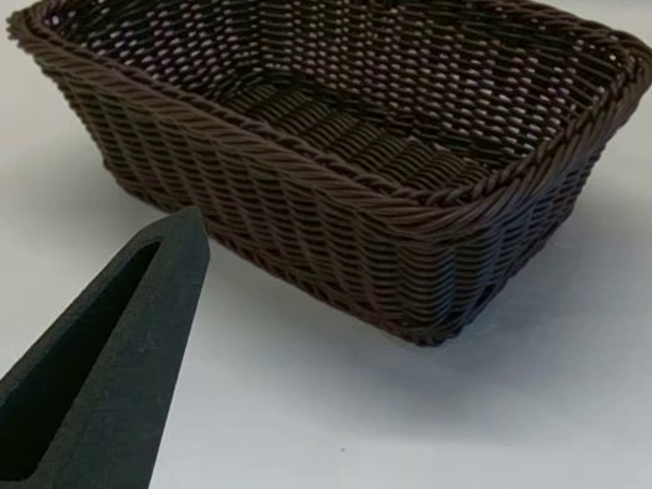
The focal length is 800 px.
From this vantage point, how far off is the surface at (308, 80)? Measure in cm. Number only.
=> 54.9
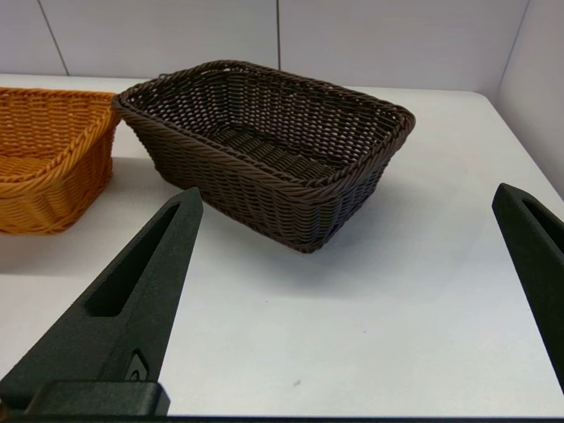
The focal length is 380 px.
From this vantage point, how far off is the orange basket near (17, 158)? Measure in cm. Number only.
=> 53.0
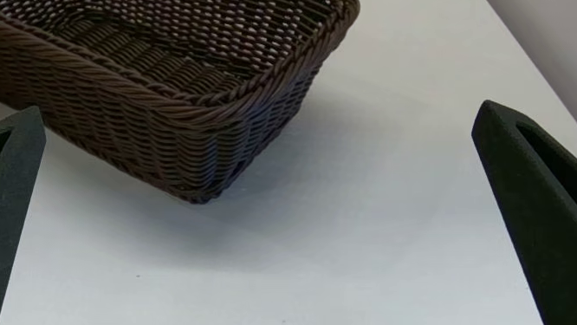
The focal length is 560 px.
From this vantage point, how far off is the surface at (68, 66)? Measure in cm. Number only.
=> 31.9
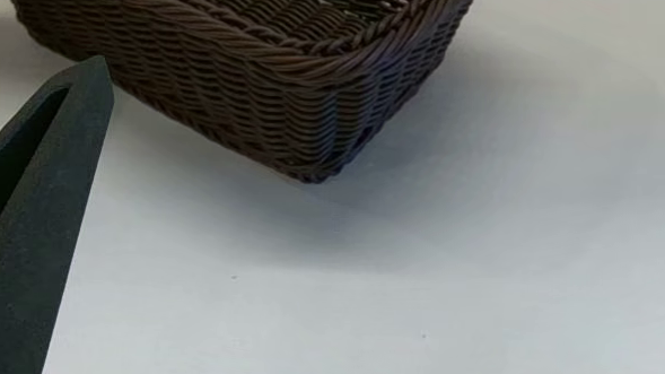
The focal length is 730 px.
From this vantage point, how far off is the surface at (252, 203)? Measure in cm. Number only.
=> 37.4
